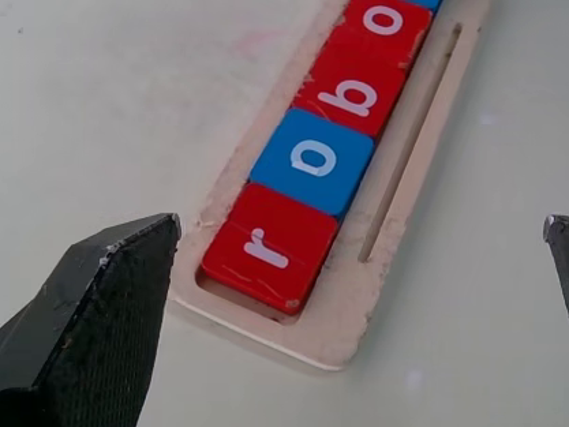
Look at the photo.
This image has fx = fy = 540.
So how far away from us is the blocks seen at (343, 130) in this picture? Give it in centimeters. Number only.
17.7
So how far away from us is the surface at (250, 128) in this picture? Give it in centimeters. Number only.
18.5
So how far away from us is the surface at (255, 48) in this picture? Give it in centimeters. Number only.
20.6
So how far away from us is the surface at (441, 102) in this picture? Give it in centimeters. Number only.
18.9
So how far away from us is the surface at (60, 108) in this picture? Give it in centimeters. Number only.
19.5
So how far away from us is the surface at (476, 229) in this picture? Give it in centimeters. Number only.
17.2
